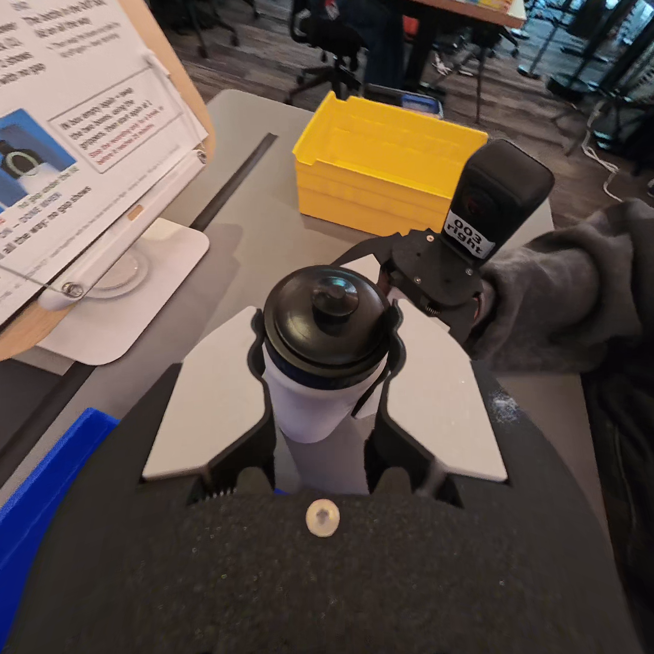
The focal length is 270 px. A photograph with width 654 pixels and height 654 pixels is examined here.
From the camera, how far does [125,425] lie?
69 millimetres

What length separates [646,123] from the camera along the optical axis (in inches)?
82.57

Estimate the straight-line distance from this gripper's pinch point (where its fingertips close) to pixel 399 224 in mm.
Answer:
340

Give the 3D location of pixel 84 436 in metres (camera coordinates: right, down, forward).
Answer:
(-0.170, 0.077, 0.193)

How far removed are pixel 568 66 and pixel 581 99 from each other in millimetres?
895

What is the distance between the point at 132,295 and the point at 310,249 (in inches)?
9.80

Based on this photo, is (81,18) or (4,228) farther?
(81,18)

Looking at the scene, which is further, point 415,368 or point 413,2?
point 413,2

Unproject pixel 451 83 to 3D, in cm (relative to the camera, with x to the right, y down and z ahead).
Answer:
(113.3, -222.0, 250.3)

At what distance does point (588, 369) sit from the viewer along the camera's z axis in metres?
0.380

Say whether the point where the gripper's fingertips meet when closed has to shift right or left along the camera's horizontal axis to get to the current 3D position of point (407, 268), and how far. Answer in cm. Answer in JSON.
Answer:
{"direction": "right", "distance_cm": 6.3}

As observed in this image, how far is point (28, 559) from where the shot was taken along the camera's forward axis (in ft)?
0.598

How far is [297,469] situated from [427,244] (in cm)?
24.6

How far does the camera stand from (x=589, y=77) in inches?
113.85

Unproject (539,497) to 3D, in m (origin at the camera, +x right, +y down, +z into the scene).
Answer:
(0.043, 0.034, 0.056)

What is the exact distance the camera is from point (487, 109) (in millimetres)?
2349

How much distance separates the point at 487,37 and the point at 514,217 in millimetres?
1856

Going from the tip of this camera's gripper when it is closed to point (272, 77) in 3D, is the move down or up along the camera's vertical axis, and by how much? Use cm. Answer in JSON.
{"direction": "up", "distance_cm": 192.6}

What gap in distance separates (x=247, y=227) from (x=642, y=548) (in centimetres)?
60.0

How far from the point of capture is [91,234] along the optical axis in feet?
0.721

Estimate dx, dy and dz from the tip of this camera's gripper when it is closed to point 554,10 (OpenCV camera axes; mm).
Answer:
(2966, -4117, 3429)

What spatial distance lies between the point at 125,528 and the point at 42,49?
326mm

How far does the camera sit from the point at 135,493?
0.184ft

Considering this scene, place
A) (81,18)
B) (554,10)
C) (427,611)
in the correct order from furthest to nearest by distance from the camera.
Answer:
(554,10) → (81,18) → (427,611)

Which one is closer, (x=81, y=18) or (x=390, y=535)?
(x=390, y=535)

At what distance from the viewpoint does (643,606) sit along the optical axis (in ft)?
0.849

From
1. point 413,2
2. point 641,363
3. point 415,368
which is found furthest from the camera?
point 413,2
